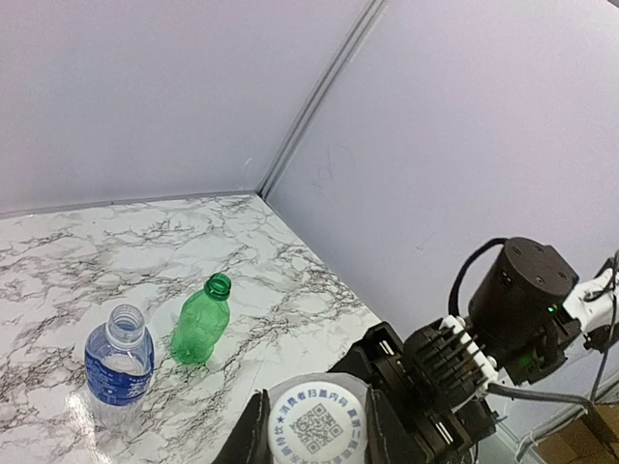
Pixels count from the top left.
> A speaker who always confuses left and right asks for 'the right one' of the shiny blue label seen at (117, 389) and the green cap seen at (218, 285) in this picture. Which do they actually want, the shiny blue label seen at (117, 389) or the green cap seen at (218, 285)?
the shiny blue label
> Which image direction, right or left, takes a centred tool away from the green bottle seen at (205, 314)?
right
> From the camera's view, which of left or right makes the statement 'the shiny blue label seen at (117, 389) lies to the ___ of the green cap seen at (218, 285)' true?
left
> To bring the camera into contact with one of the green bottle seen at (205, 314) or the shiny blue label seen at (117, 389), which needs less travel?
the shiny blue label
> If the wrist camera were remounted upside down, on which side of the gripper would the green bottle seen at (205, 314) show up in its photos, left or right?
right
